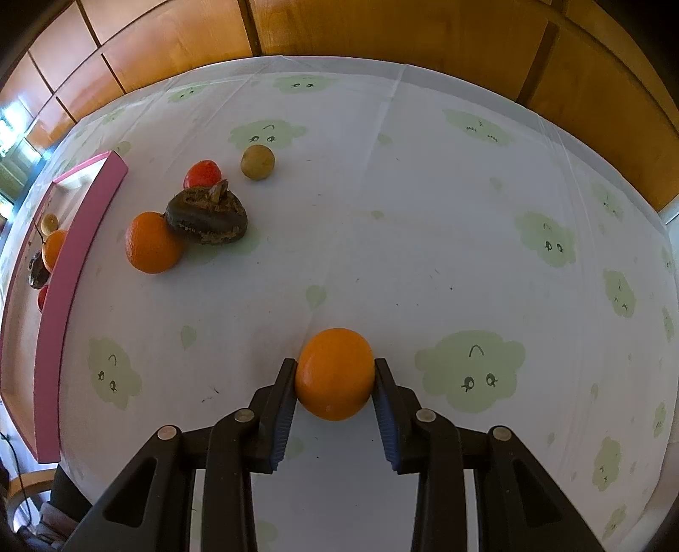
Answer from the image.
**Need depth of the surface at [305, 210] from the camera. (Unit: cm) Reply in plain English.**
Roughly 15 centimeters.

**In terms of distance from the camera, by what margin does the surface at [384, 513] exceed the surface at [203, 467]? (Unit: cm) Reply in plain English.**
4 centimeters farther.

**Tell me the distance from the camera to the surface at [331, 352]. (Unit: cm) Reply in plain English.**
The camera is 10 centimeters from the surface at [331, 352].

**The surface at [268, 490] or the surface at [424, 119]: which one is farther away from the camera? Reply in plain English.**
I'd go with the surface at [424, 119].

**Checking: how far is the surface at [305, 210] from the surface at [424, 119]? (Unit: cm) Reply in plain English.**
Approximately 14 centimeters.

**What's the spatial distance between the surface at [203, 467] and the surface at [268, 490]? (Unit: cm) Reply in plain English.**
Approximately 6 centimeters.

**The surface at [226, 122] is how far from the camera? (Unit: cm) Reply in plain English.**
I'd estimate 19 centimeters.

**What's the distance between the surface at [331, 352] and the surface at [226, 122]? (Unit: cm) Reply in plain English.**
Approximately 23 centimeters.

